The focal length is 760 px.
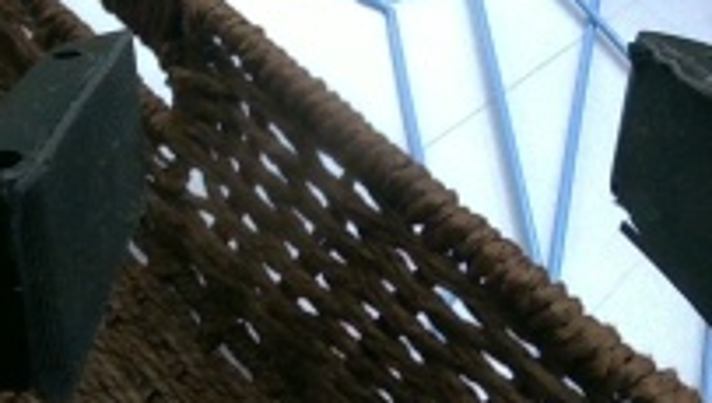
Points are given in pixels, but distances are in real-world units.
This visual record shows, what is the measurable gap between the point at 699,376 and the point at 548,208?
8.0 centimetres

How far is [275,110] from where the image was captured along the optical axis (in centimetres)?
17.5

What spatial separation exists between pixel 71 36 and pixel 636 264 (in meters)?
0.223

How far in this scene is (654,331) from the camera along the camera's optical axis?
11.12 inches

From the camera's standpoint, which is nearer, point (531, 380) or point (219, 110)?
point (531, 380)

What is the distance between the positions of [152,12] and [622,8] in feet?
0.968

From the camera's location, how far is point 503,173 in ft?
1.030

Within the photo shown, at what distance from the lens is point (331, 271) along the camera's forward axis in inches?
7.20

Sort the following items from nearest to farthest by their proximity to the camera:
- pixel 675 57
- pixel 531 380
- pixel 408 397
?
1. pixel 675 57
2. pixel 531 380
3. pixel 408 397

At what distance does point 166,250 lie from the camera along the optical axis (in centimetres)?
25.0

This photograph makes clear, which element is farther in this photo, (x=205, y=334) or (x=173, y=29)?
(x=205, y=334)

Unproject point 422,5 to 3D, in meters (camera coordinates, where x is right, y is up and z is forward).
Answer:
(0.033, 0.097, 0.371)

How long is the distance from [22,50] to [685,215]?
0.724ft

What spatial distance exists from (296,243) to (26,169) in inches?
4.63

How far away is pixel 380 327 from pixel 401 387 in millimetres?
16

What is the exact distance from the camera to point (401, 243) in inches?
6.40

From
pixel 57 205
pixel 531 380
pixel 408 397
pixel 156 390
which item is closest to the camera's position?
pixel 57 205

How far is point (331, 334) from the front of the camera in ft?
0.634

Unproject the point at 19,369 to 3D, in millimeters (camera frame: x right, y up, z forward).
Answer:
(-36, -18, 81)

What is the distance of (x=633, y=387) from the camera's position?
13.3 centimetres

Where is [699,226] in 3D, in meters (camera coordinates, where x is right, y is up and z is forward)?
(0.043, -0.003, 0.096)

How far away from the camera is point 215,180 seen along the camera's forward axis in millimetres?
205

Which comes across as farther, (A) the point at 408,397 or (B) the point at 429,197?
(A) the point at 408,397
